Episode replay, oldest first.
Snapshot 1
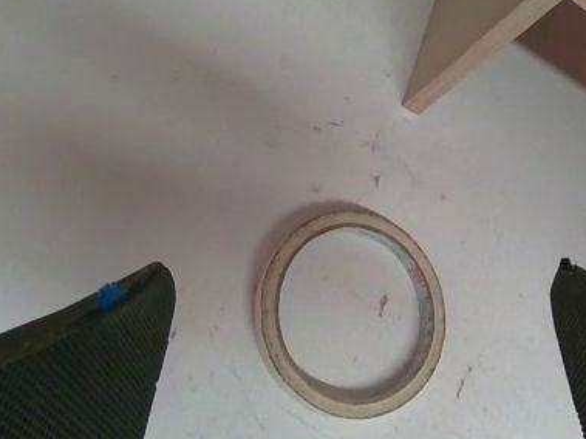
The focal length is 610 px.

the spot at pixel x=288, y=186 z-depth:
29 centimetres
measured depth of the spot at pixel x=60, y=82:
26 centimetres
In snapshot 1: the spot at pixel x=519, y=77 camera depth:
37 centimetres
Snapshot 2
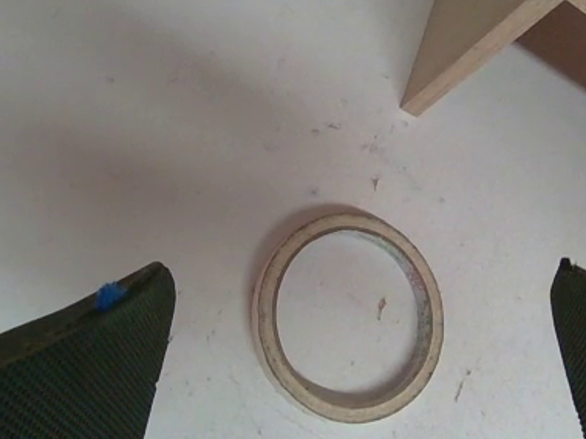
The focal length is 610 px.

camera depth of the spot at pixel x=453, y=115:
34 centimetres
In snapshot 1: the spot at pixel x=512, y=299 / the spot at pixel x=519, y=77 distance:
14 centimetres
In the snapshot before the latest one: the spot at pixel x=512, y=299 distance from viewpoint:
31 centimetres
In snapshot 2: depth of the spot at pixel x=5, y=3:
26 centimetres
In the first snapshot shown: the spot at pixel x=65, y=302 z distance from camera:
24 centimetres
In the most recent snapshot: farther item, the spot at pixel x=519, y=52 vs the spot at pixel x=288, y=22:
the spot at pixel x=519, y=52
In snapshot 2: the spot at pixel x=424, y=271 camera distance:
29 centimetres
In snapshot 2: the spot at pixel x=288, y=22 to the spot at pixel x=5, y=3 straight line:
13 centimetres
